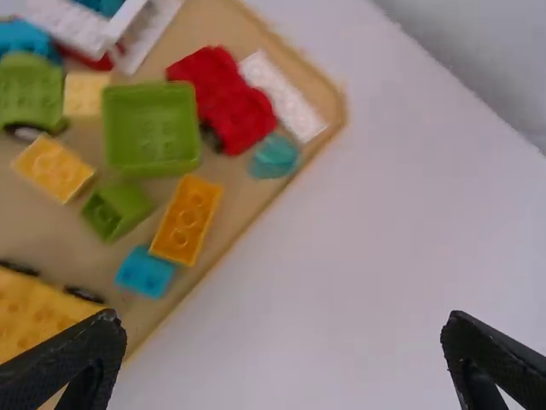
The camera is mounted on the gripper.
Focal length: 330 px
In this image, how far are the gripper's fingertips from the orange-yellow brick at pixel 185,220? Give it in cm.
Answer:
~17.1 centimeters
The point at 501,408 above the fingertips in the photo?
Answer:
no
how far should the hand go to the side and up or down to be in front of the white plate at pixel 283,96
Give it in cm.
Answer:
right 0.2 centimeters, then up 3.1 centimeters
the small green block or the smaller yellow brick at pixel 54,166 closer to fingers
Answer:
the small green block
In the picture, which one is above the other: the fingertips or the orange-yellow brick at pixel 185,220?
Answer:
the orange-yellow brick at pixel 185,220
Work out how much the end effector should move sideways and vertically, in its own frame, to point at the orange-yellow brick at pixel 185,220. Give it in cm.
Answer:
left 7.1 centimeters, then down 4.5 centimeters
